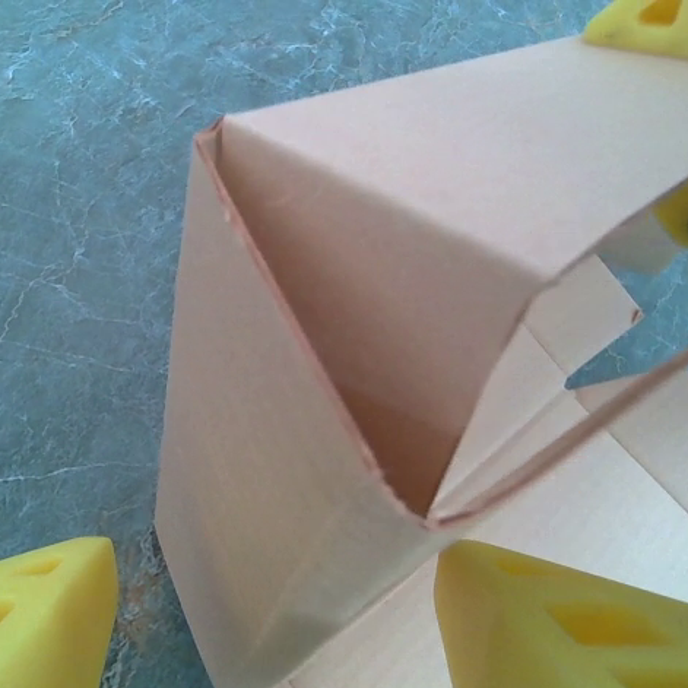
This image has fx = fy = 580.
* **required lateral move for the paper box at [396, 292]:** right
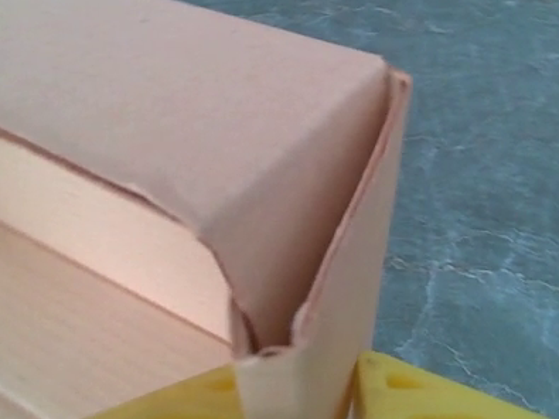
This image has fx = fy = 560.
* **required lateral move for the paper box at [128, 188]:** left
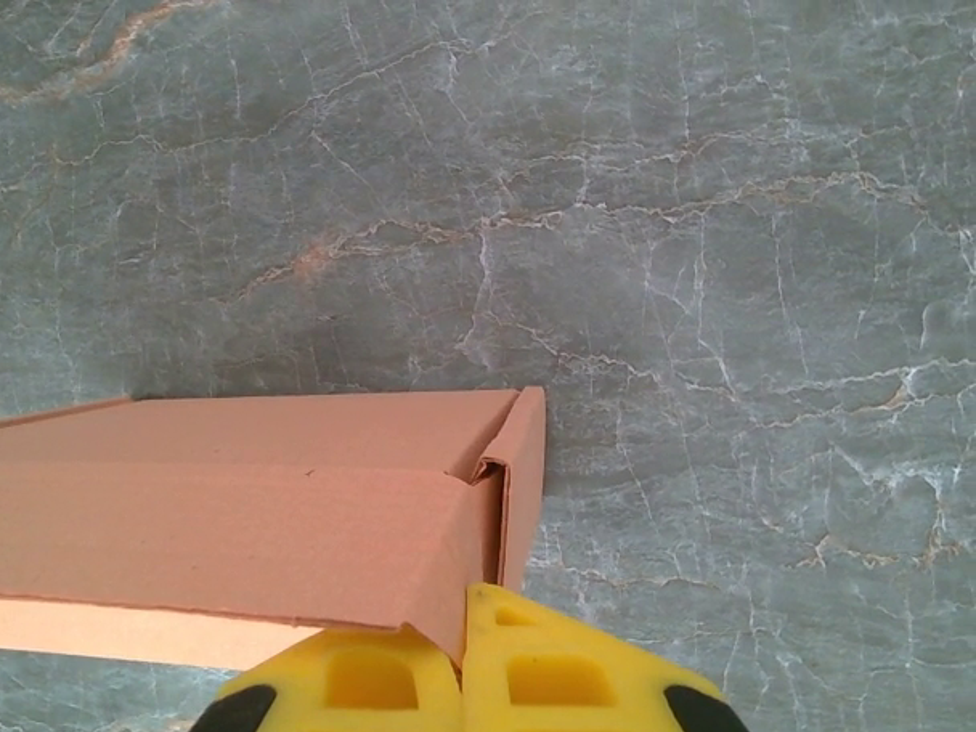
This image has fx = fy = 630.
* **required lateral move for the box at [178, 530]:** left
